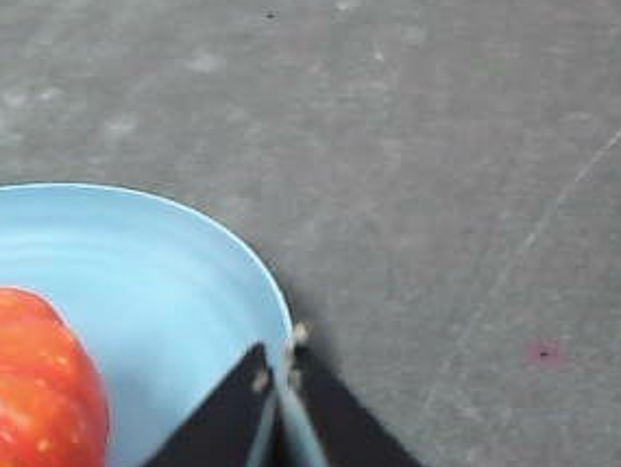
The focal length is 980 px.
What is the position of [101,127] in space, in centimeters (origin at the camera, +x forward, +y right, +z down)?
(42.7, -9.2, -4.6)

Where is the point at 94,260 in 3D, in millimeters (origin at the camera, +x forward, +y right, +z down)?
(339, -75, 9)

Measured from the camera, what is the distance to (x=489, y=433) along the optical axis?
10.78 inches

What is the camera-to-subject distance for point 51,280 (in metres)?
0.337

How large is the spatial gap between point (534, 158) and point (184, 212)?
0.137 metres

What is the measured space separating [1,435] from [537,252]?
186 millimetres

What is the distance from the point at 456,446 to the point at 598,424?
1.53 inches

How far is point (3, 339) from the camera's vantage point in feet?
0.777

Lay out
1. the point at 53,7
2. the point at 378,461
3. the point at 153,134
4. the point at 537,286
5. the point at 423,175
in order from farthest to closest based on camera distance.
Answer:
the point at 53,7 > the point at 153,134 > the point at 423,175 > the point at 537,286 > the point at 378,461

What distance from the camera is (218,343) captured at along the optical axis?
0.303m

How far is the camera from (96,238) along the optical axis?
34.1 centimetres

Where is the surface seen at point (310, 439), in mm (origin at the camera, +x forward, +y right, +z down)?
(101, 0, 21)

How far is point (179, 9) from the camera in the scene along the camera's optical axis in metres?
0.521

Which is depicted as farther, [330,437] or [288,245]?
[288,245]

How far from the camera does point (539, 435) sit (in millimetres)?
272

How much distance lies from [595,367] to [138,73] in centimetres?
26.8

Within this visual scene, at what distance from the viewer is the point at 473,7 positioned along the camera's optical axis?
486 mm

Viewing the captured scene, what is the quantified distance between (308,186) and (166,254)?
7.0 centimetres

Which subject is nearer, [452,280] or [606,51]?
[452,280]

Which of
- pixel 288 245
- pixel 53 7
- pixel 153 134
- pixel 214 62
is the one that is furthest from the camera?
pixel 53 7

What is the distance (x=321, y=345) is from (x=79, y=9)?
30.7 centimetres

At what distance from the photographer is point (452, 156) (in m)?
0.381

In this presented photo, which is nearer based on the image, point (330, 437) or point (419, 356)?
point (330, 437)
